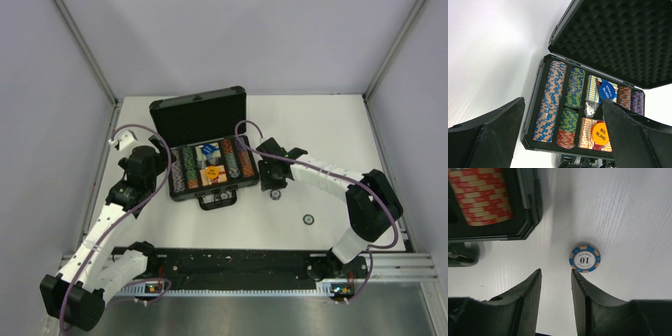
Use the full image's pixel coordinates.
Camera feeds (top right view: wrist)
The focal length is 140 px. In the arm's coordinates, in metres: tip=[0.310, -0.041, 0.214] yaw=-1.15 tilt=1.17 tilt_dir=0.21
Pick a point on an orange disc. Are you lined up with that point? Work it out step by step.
Orange disc: at (600, 132)
Spot straight below the gripper: (532, 109)
Gap right in the picture ~ 0.150 m
Gap up in the picture ~ -0.049 m
Picture right, in the arm's axes = (cos(yaw), sin(yaw)) = (cos(-1.15), sin(-1.15)) = (0.408, -0.913)
Picture up, in the arm's axes = (-sin(yaw), cos(yaw)) = (0.913, 0.408)
Move = gap right * picture right + gap up * picture up = 0.150 * (0.408, -0.913) + (-0.049) * (0.913, 0.408) = (0.016, -0.157) m
Goal = tip + move = (0.310, -0.041) + (0.016, -0.157) = (0.326, -0.198) m
Distance to move = sqrt(0.016**2 + (-0.157)**2) = 0.158 m
Lined up (within 0.02 m)? 0.158 >= 0.02, so no
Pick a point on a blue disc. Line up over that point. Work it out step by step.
Blue disc: at (608, 91)
Spot straight below the gripper: (532, 109)
Gap right in the picture ~ 0.178 m
Gap up in the picture ~ 0.047 m
Picture right, in the arm's axes = (cos(yaw), sin(yaw)) = (cos(-1.15), sin(-1.15)) = (0.408, -0.913)
Picture up, in the arm's axes = (-sin(yaw), cos(yaw)) = (0.913, 0.408)
Move = gap right * picture right + gap up * picture up = 0.178 * (0.408, -0.913) + 0.047 * (0.913, 0.408) = (0.116, -0.143) m
Goal = tip + move = (0.310, -0.041) + (0.116, -0.143) = (0.426, -0.184) m
Distance to move = sqrt(0.116**2 + (-0.143)**2) = 0.184 m
Lined up before the move (within 0.02 m)? 0.184 >= 0.02, so no
